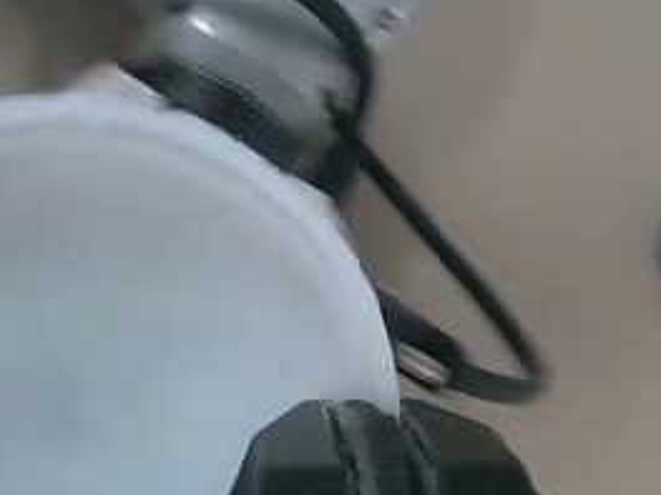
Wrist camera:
**Question:** What depth does the camera see point <219, 383> at, in mm?
**Answer:** about 109 mm

**Question:** Is the white lid at <3, 488> less than 50 mm out from the lens?
**Answer:** nope

**Question:** Distance from point <267, 74> to the white lid at <3, 488>, in mm?
**Answer:** about 123 mm

**Question:** Distance from camera: which is greater, point <348, 310> or point <327, 491>?
**Answer:** point <348, 310>

**Question:** What depth would a depth sensor at the camera report for point <199, 79>, in mm?
**Answer:** about 211 mm

**Question:** How far is point <267, 74> from where the picture was taken, in mm?
**Answer:** about 209 mm

